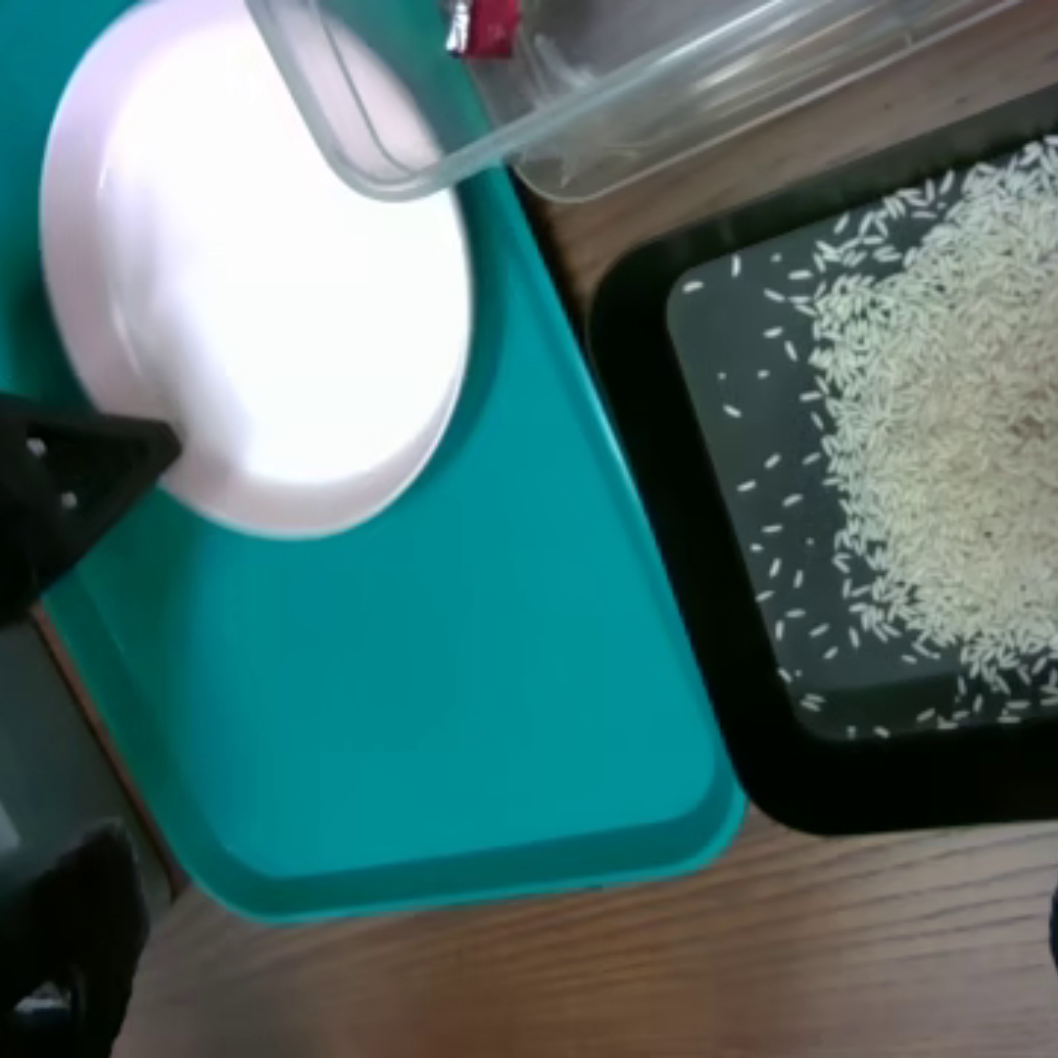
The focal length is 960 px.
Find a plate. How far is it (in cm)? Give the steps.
Pixel: (260, 292)
Edge pixels: (59, 112), (431, 454)
Apparent size = sqrt((431 - 59)^2 + (454 - 112)^2) = 505 px
Real size: about 18.4 cm
Distance from the camera = focal length * real size / apparent size = 960 * 18.4 / 505 = 35.0 cm
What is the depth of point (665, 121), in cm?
27.6
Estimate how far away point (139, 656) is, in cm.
44.7
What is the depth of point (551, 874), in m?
0.38
